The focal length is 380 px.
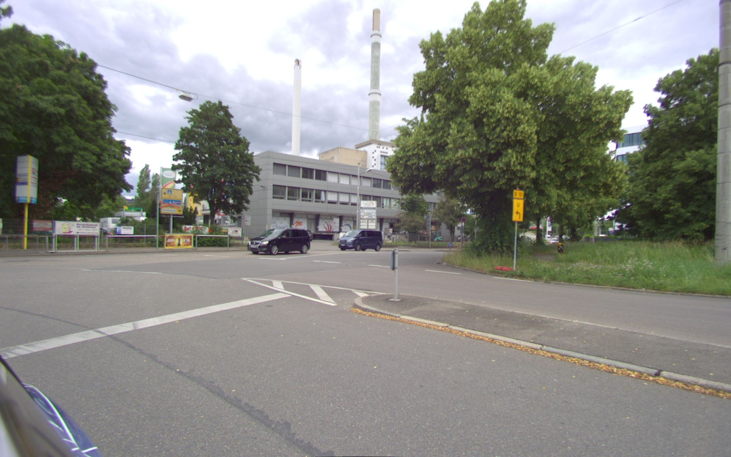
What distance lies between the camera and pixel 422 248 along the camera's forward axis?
51464 mm

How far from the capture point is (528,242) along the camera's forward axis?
1880 cm

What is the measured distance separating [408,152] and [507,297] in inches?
459

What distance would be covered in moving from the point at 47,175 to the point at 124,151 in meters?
4.80

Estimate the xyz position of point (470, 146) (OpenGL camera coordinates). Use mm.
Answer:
(4943, 3518, -16951)

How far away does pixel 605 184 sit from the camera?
16.3 m

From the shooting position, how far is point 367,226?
47.2m

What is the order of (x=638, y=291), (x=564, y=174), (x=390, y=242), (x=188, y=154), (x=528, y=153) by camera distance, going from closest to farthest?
1. (x=638, y=291)
2. (x=528, y=153)
3. (x=564, y=174)
4. (x=188, y=154)
5. (x=390, y=242)

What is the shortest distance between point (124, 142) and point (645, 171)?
40.4 meters

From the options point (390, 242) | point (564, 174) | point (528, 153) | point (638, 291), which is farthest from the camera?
point (390, 242)

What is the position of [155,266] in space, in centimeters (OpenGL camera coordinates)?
(-809, -150, -1504)

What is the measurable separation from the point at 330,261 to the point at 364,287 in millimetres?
9302

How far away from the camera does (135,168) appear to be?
2540cm

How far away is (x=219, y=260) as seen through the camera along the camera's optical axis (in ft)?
60.2

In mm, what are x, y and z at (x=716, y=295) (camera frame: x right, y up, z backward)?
(9632, -1787, -10264)

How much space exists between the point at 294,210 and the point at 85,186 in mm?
31925

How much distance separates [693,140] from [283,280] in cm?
3369

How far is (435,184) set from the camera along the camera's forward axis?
22.6 m

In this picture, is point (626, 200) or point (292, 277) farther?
point (626, 200)

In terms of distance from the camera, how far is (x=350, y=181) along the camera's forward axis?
2555 inches

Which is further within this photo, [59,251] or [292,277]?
[59,251]

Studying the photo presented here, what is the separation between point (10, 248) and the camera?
69.3 ft

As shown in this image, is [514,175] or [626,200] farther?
[626,200]
